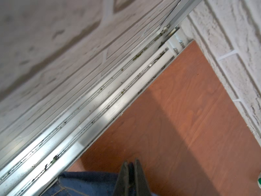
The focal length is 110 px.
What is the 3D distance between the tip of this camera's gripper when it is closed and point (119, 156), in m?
0.15

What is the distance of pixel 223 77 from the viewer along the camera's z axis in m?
0.33

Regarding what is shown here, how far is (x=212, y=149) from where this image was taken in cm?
30.9

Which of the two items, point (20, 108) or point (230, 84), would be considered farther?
point (230, 84)

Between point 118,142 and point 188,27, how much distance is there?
1.124 feet

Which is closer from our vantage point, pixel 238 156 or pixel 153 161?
pixel 153 161

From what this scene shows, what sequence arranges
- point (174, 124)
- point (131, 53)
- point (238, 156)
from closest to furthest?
point (174, 124), point (131, 53), point (238, 156)

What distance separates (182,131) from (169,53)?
0.661ft

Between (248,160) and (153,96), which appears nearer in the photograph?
(153,96)

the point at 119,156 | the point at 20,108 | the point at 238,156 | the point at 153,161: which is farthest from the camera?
the point at 238,156

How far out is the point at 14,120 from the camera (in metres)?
0.10

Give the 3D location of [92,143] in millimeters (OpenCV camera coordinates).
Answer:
(-77, 85, 218)

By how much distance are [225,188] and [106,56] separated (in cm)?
46.6

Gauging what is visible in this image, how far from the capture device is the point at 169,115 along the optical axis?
0.902 feet

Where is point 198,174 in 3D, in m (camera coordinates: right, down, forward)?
(0.185, 0.193, 0.289)

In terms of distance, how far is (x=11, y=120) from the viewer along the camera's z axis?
0.307 ft

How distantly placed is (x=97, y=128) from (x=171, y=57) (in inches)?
10.31

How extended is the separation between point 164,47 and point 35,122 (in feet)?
1.05

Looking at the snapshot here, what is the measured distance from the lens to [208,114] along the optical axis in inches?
12.35

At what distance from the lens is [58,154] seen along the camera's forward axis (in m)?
0.22

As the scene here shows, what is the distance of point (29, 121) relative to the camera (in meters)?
0.13

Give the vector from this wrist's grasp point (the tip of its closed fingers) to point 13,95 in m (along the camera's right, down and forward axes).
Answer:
(-0.075, -0.055, -0.021)

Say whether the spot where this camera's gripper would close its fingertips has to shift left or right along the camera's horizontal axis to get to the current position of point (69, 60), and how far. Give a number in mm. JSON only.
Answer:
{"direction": "left", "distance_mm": 49}

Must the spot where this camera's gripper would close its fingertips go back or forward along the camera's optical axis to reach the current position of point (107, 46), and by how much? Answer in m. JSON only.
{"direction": "forward", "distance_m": 0.042}

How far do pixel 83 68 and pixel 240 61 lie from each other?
363mm

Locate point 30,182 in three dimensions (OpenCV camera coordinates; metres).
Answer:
(-0.185, 0.146, 0.200)

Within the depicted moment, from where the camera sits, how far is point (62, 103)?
18.4 cm
